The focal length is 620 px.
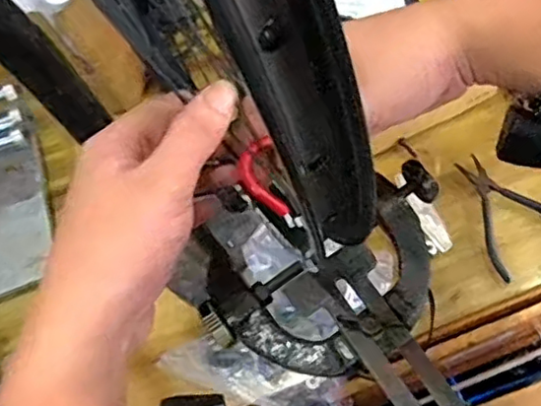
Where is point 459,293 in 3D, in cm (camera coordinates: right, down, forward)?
(21.4, 10.3, 67.1)

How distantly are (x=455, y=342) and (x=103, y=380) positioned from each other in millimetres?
506

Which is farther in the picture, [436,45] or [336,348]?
[336,348]

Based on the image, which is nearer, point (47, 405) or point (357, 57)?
point (47, 405)

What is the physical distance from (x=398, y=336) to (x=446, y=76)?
0.445ft

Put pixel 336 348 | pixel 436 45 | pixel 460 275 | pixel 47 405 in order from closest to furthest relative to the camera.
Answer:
1. pixel 47 405
2. pixel 436 45
3. pixel 336 348
4. pixel 460 275

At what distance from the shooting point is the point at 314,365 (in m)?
0.321

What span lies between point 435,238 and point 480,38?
42.9 cm

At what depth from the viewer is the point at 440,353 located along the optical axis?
0.682m

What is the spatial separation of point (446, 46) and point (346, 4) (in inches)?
18.90

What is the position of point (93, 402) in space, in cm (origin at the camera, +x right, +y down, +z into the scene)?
(-6.7, 8.0, 26.8)

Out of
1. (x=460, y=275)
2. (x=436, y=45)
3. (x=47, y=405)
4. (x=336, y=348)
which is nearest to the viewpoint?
(x=47, y=405)

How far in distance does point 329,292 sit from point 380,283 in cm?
2.8

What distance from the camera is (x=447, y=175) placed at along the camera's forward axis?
2.329 ft

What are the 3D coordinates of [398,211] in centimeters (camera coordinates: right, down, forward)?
(7.4, 0.5, 34.5)

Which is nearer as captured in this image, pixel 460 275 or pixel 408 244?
pixel 408 244

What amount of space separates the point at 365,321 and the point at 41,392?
0.149m

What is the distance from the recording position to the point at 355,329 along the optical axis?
322 millimetres

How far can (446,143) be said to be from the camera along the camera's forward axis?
75.9 cm

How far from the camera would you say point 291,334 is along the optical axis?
1.098ft

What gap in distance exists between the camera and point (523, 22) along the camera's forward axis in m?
0.280

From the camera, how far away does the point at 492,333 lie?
68.6 centimetres

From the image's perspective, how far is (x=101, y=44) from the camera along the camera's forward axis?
795 millimetres
